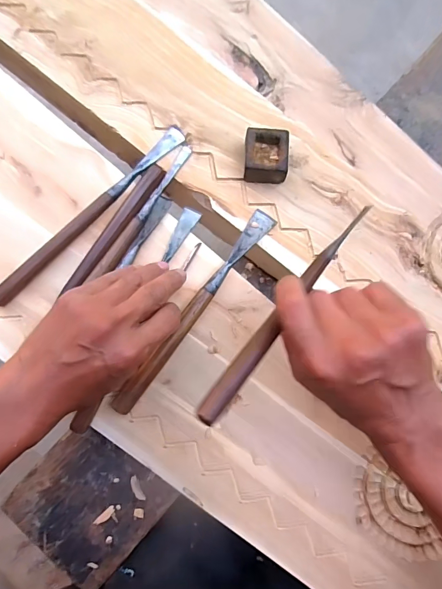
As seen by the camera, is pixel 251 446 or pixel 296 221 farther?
pixel 296 221

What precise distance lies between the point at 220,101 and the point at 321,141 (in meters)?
0.12

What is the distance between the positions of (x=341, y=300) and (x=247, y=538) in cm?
24.9

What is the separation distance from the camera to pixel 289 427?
1.174ft

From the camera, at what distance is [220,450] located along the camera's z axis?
354 millimetres

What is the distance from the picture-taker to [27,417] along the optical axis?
27.6cm

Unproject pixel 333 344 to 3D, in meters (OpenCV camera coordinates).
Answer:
(0.073, 0.033, 0.235)

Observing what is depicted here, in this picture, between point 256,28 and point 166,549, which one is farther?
point 256,28

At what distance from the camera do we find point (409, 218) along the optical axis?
406mm

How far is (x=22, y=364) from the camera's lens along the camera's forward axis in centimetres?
28.2

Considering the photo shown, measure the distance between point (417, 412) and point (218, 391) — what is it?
0.14 m

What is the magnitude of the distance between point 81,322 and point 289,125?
0.31m

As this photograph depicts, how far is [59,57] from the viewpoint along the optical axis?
0.42 meters

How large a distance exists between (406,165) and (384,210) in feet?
0.19

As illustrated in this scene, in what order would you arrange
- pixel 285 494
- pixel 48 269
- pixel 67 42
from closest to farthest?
pixel 285 494 → pixel 48 269 → pixel 67 42

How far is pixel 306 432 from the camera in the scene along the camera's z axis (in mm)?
357

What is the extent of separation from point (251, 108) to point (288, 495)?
41.5cm

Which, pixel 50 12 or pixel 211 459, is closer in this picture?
pixel 211 459

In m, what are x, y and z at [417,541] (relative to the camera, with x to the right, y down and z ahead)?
(0.193, 0.243, 0.342)

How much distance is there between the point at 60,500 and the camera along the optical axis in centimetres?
39.8

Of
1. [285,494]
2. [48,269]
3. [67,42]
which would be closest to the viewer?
[285,494]

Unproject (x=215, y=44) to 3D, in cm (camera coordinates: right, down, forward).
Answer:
(-0.6, -28.5, 43.8)

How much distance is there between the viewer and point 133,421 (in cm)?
35.6
